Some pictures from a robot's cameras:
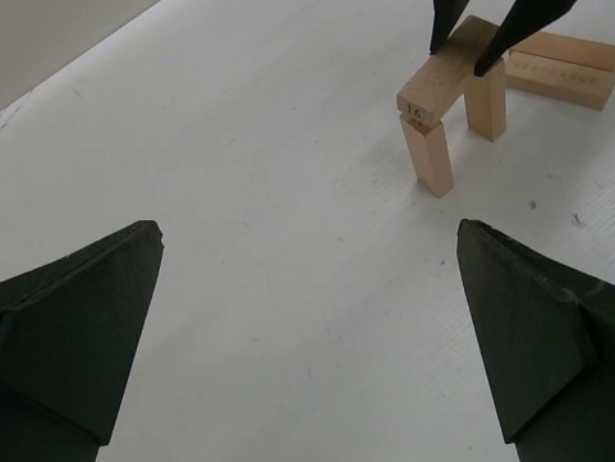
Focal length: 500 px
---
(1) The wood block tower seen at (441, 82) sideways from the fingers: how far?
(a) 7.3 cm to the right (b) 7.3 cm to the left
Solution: (a)
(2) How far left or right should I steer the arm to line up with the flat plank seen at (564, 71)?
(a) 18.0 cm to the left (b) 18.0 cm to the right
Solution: (b)
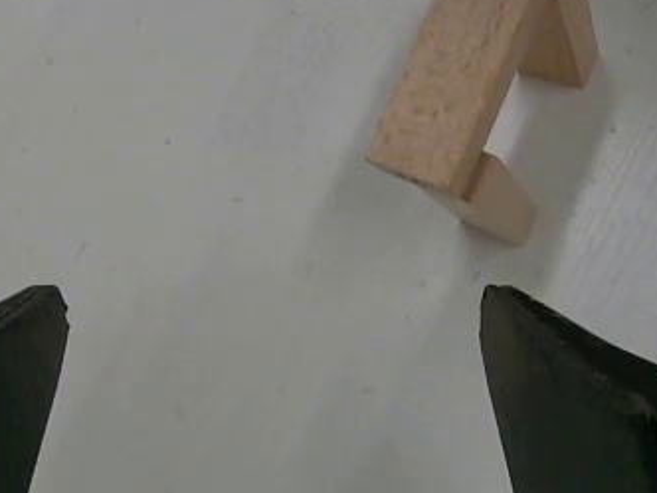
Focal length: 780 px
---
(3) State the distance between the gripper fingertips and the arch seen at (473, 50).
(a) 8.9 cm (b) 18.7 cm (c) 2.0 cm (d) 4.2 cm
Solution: (a)
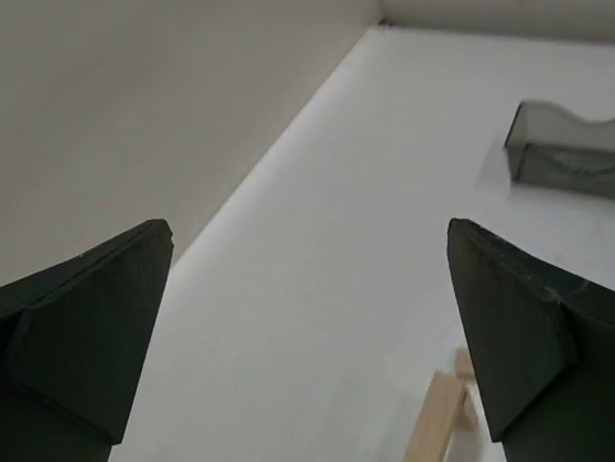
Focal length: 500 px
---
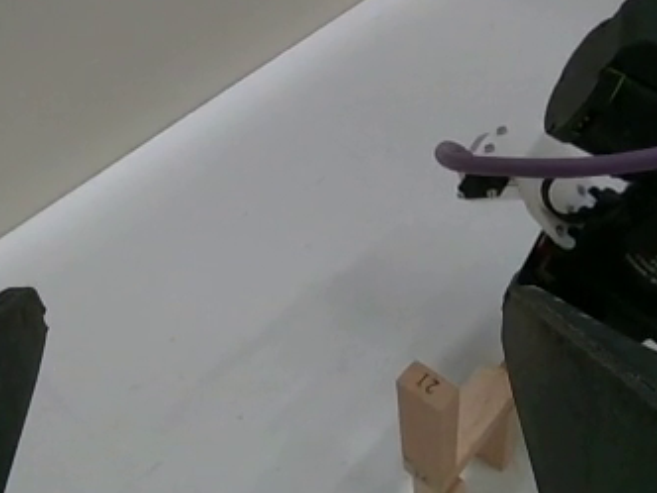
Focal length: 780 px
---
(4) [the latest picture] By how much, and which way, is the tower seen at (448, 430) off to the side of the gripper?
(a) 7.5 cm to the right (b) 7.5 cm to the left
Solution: (a)
